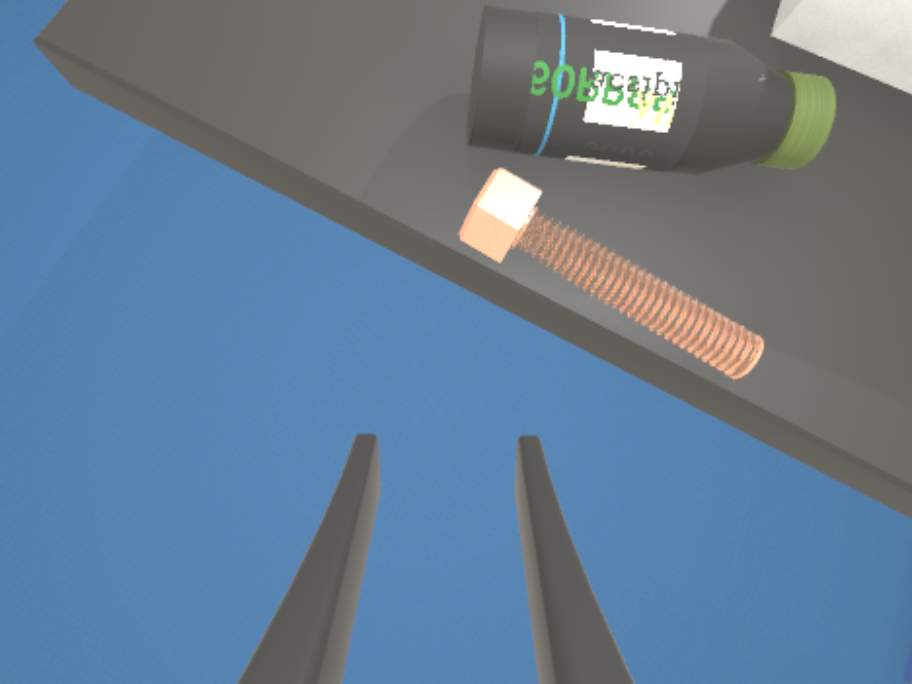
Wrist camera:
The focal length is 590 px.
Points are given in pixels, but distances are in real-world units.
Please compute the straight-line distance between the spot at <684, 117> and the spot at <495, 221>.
6.4 cm.
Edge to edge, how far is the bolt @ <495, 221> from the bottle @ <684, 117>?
0.6 cm.
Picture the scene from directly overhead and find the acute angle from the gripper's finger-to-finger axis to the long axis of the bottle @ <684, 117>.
4 deg.
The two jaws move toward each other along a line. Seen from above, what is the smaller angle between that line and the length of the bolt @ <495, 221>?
30 deg.
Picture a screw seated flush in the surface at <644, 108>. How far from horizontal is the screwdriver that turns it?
50 deg.
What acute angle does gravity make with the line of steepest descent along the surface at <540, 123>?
26 deg.
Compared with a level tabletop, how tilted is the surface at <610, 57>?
5 deg.
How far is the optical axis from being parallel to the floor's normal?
12 deg.
